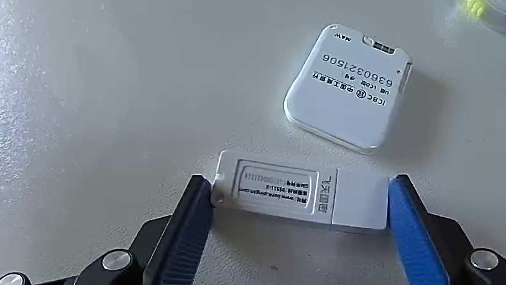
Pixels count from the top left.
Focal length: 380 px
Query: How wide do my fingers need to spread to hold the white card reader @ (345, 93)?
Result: I'd put it at 0.039 metres.
